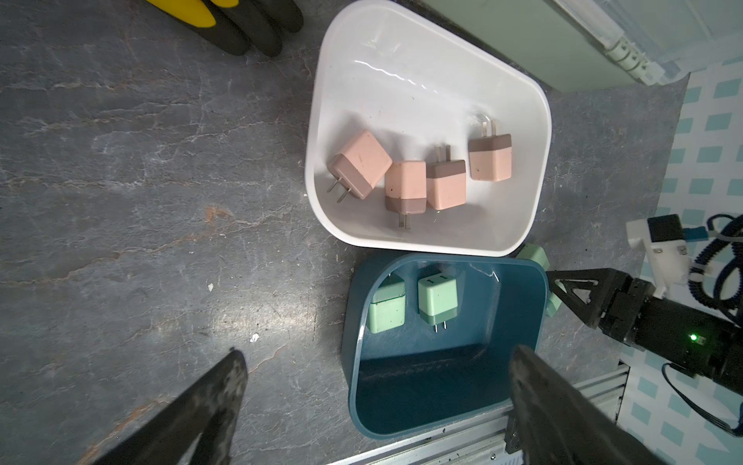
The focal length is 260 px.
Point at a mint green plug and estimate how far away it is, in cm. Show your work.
Position in the image: (437, 301)
Opposite edges: (418, 300), (457, 297)
Size in pixels = √((457 − 418)² + (300 − 297)²) = 39 px
Actual size ≈ 4.6 cm
Depth = focal length × actual size ÷ size in pixels = 260 × 4.6 ÷ 39 = 30.7 cm
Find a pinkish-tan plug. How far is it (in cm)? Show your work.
Position in the image: (362, 162)
Opposite edges: (339, 153), (374, 186)
Size in pixels = √((374 − 339)² + (186 − 153)²) = 48 px
Actual size ≈ 4.1 cm
Depth = focal length × actual size ÷ size in pixels = 260 × 4.1 ÷ 48 = 22.2 cm
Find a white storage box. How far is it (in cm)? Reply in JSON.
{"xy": [406, 83], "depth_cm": 26.0}
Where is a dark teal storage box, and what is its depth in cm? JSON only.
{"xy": [424, 378], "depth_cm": 31.0}
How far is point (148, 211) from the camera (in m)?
0.195
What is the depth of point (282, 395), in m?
0.259
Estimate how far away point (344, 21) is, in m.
0.168
